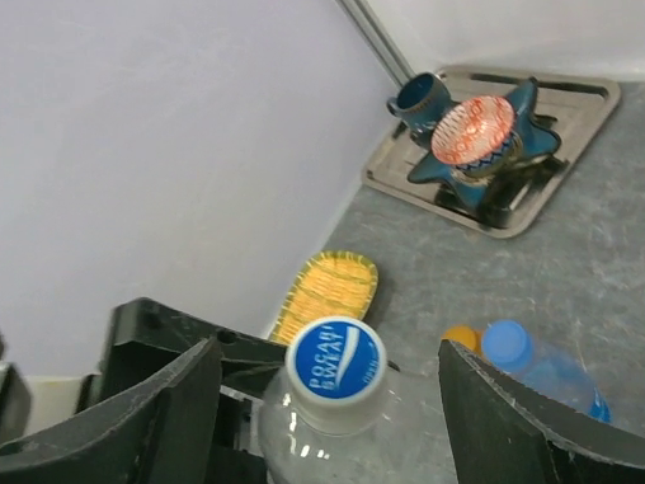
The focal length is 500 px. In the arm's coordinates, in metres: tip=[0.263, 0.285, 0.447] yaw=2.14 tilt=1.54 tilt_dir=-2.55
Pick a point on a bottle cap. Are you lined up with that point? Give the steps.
Bottle cap: pixel (337, 356)
Going straight down, the gripper lands at: (330, 350)
Error right in the image ≈ 0.003 m
Error up in the image ≈ -0.003 m
Image right, in the arm's axes = (cos(yaw), sin(yaw)) = (cos(2.14), sin(2.14)) = (-0.539, 0.842)
Image up, in the arm's axes = (-sin(yaw), cos(yaw)) = (-0.842, -0.539)
Move = error right * image right + error up * image up = 0.003 * (-0.539, 0.842) + (-0.003) * (-0.842, -0.539) = (0.001, 0.004) m
Goal = tip + move = (0.263, 0.285) + (0.001, 0.004) = (0.264, 0.289) m
Length of the move = sqrt(0.001^2 + 0.004^2) = 0.004 m
Lined up (within 0.02 m)? 0.004 < 0.02, so yes
